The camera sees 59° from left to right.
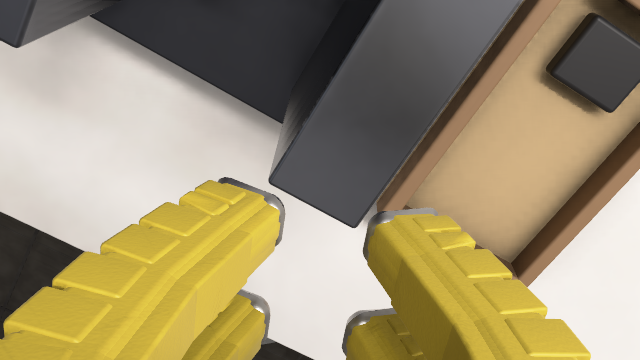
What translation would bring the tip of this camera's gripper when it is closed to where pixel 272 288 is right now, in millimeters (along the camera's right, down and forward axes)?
(-33, 54, 270)

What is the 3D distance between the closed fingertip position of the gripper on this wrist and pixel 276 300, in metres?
0.284

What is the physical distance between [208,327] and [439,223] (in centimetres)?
5.9

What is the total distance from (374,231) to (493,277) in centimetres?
3.0

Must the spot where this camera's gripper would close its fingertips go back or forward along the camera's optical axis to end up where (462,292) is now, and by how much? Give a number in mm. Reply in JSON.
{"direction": "back", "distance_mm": 35}

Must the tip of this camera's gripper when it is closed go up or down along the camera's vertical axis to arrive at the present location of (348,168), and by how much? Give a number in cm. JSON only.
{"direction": "up", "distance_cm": 3.0}

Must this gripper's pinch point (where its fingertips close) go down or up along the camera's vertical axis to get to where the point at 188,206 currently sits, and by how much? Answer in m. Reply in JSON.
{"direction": "up", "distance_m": 0.020}

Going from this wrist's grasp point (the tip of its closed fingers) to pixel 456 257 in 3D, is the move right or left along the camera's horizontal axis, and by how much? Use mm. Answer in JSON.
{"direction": "right", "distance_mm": 30}

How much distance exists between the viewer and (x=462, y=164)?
346mm

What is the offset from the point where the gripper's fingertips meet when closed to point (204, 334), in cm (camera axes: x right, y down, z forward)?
(-2.5, 1.0, -1.4)

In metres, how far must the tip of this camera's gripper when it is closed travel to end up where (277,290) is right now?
0.278

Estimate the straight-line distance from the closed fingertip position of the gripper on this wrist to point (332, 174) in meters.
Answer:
0.072

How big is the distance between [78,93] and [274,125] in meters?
0.123

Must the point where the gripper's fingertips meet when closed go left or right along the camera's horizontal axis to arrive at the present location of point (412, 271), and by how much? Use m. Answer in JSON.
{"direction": "right", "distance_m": 0.020}

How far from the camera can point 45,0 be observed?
195 millimetres

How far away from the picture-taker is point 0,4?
0.188m

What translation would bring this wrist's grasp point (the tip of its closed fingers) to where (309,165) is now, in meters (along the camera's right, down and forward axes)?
(-0.003, -0.031, 0.065)

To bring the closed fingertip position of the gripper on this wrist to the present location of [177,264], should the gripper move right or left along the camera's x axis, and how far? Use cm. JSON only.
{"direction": "left", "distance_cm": 2.5}

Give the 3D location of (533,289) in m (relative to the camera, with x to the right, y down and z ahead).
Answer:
(0.153, 0.078, 0.407)

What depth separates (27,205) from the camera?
391 mm
